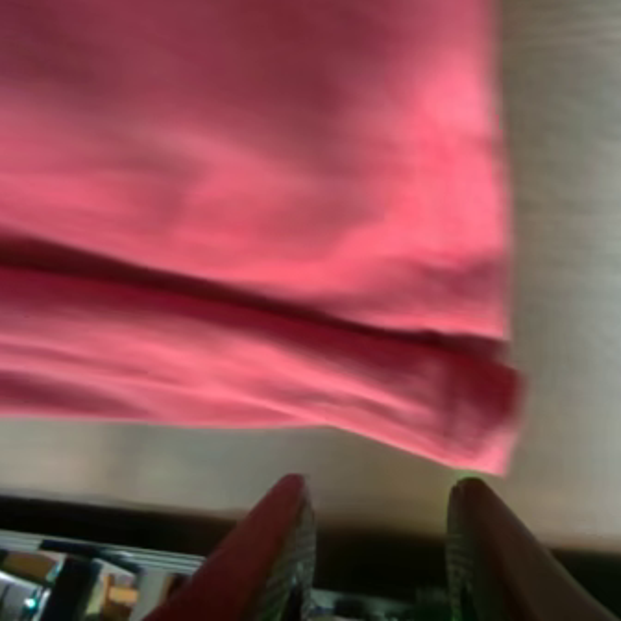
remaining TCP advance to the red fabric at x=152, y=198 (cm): 3.5
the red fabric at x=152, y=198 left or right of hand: left
